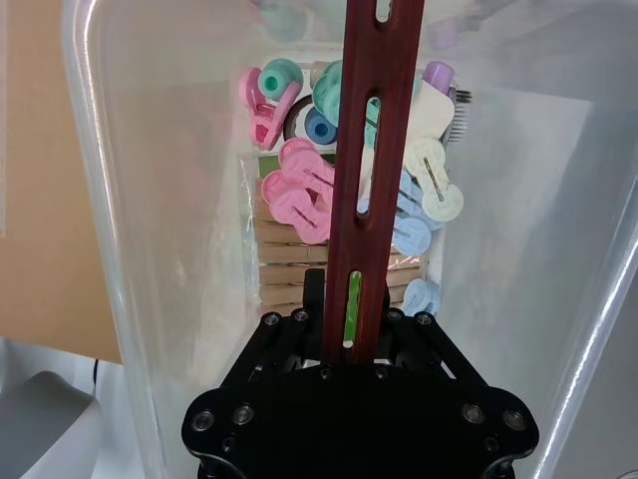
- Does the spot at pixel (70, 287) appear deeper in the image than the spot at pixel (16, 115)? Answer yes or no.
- Yes
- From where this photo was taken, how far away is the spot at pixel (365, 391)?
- Approx. 4.6 inches
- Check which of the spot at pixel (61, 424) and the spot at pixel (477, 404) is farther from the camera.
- The spot at pixel (61, 424)
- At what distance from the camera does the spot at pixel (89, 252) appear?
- Approx. 17.2 inches
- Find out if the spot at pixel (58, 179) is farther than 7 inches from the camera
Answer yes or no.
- Yes
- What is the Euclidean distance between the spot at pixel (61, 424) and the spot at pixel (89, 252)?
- Approx. 8.7 inches
